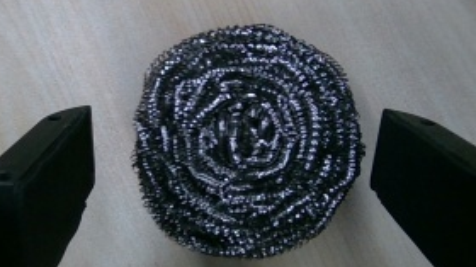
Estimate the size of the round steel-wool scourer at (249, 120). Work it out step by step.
True span ≈ 5.6 cm
Opposite edges: (249, 26), (249, 255)
Span in the image = 255 - 26 = 229 px
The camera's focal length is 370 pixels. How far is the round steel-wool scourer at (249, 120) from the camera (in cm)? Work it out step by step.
Depth = focal length · true span / span in the image = 370 · 5.6 / 229 = 9.0 cm
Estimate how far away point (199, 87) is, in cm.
9.0
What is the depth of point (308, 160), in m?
0.09
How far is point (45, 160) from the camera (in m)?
0.07
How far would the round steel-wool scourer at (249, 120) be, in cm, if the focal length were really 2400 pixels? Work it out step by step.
Depth = focal length · true span / span in the image = 2400 · 5.6 / 229 = 58.7 cm
